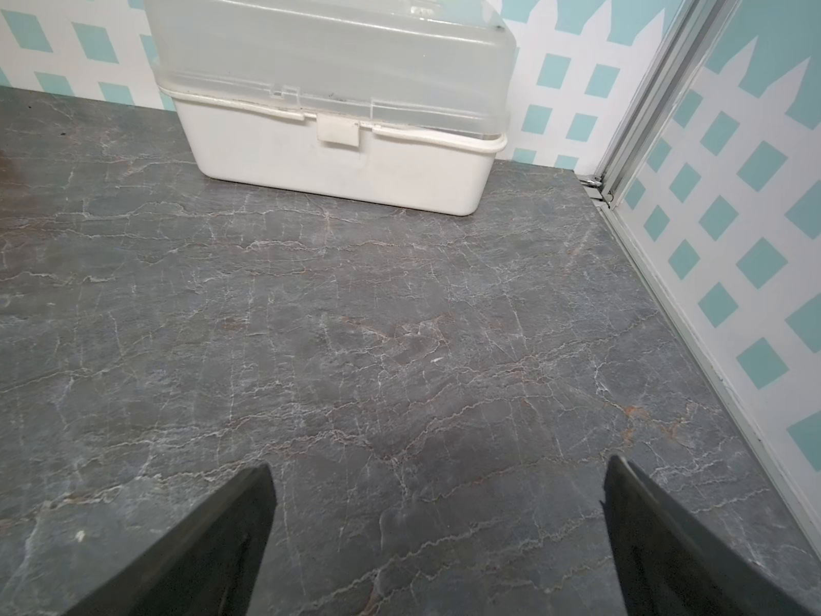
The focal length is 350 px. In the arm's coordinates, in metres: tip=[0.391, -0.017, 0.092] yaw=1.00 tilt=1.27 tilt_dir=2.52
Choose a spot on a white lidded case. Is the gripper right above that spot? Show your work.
White lidded case: at (330, 107)
Spot straight below the gripper: (404, 565)
Gap right in the picture: about -0.080 m
Gap up in the picture: about 0.243 m
Picture right, in the arm's axes = (cos(yaw), sin(yaw)) = (cos(1.00), sin(1.00)) = (0.540, 0.841)
Picture up, in the arm's axes = (-sin(yaw), cos(yaw)) = (-0.841, 0.540)
Move = gap right * picture right + gap up * picture up = -0.080 * (0.540, 0.841) + 0.243 * (-0.841, 0.540) = (-0.248, 0.064) m
Target = tip + move = (0.391, -0.017) + (-0.248, 0.064) = (0.143, 0.047) m
Length of the move = sqrt((-0.248)^2 + 0.064^2) = 0.256 m
Lined up (within 0.02 m)? 0.256 >= 0.02, so no
